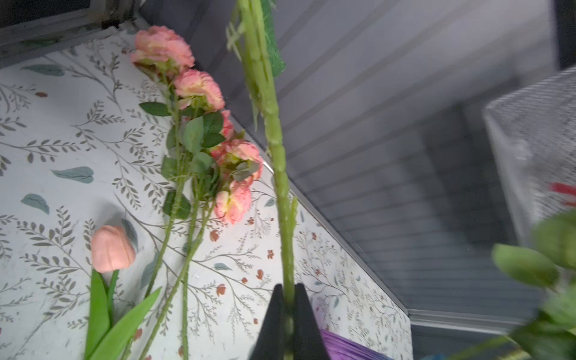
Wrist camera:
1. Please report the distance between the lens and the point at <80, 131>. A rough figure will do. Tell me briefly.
235 mm, roughly.
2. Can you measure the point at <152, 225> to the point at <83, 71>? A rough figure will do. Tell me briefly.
About 199 mm.
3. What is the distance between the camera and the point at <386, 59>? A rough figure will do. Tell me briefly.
289 mm from the camera.
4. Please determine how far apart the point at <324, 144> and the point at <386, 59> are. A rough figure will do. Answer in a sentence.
It comes to 172 mm.
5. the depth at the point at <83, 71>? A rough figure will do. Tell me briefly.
Looks like 253 mm.
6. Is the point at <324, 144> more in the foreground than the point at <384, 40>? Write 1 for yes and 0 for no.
0
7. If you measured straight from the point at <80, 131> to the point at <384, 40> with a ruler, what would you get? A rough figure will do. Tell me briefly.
396 mm or so.
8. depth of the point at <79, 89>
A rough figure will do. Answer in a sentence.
I'd say 245 mm.
